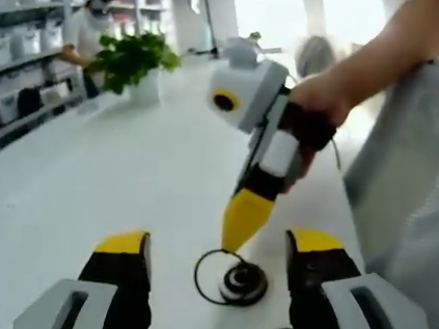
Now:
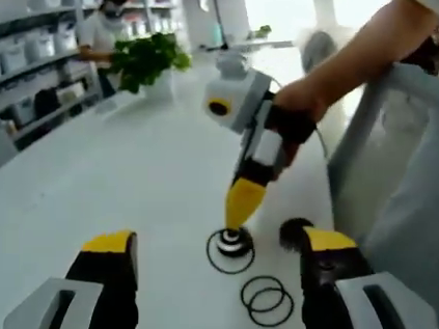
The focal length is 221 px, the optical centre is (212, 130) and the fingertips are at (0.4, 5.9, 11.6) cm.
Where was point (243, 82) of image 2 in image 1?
[255, 73]
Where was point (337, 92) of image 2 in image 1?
[361, 93]
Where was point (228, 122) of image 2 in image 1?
[236, 120]
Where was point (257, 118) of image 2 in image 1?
[269, 117]
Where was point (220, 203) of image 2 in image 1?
[217, 218]
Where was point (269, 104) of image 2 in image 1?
[284, 100]
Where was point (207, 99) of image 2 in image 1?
[211, 91]
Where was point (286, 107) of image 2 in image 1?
[304, 105]
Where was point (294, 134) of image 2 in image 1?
[311, 138]
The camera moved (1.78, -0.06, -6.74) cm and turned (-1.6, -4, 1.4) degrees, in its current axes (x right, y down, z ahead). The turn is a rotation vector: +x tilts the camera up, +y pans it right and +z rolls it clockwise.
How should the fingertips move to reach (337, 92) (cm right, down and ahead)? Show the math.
Match in image 1: (361, 93)
Lens distortion: too large to triangulate
Depth ≈ 25.5 cm
Right of the camera ≈ 16.4 cm
Down from the camera ≈ -5.0 cm
Offset = (right, down, depth) − fingertips = (16.4, -5.0, 25.5) − (0.4, 5.9, 11.6) = (16.0, -10.9, 13.9) cm
If I closed now, would that point be between the fingertips? no
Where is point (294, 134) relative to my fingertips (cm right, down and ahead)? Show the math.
Match in image 1: (311, 138)
Lens distortion: too large to triangulate
Depth ≈ 24.8 cm
Right of the camera ≈ 9.6 cm
Down from the camera ≈ 0.4 cm
Offset = (right, down, depth) − fingertips = (9.6, 0.4, 24.8) − (0.4, 5.9, 11.6) = (9.2, -5.5, 13.2) cm
If I closed now, would that point be between the fingertips? no
